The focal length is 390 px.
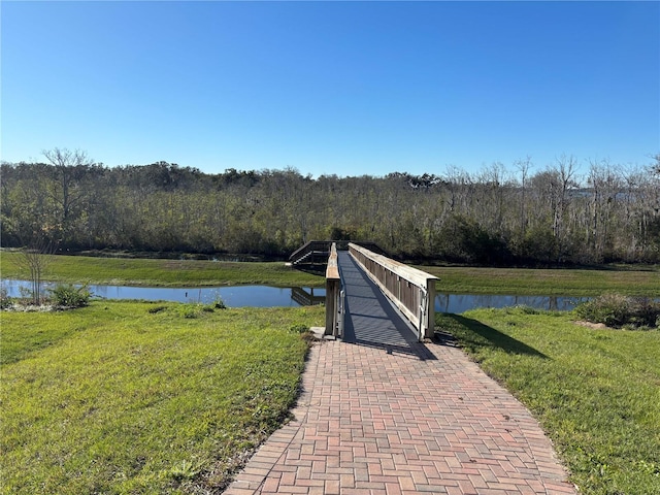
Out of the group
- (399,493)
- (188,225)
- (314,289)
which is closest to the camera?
(399,493)

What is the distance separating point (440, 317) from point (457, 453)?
5.73 metres

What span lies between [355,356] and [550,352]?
407 centimetres

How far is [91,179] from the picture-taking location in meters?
48.8

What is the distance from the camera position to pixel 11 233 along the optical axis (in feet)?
126

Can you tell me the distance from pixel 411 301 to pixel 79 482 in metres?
6.36

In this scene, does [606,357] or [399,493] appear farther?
[606,357]

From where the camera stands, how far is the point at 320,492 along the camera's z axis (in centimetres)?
280

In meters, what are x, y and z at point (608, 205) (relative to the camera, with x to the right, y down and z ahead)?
(29.42, -4.40, 41.03)

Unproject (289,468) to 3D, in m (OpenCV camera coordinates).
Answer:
(-0.32, 1.76, 3.09)

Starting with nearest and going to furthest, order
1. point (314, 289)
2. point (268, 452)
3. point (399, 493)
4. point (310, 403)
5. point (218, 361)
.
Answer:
point (399, 493) → point (268, 452) → point (310, 403) → point (218, 361) → point (314, 289)

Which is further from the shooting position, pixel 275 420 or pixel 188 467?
pixel 275 420

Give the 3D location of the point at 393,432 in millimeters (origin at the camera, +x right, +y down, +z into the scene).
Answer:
(603, 1759, 3697)

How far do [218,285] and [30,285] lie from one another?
10.5m

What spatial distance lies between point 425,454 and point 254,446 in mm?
1480

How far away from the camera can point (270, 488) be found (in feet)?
9.33

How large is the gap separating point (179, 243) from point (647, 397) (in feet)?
130

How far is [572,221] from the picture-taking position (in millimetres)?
40906

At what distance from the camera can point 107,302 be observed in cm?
1533

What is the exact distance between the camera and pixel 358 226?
41.1 m

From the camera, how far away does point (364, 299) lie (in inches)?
410

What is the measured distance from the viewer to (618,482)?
2971 millimetres
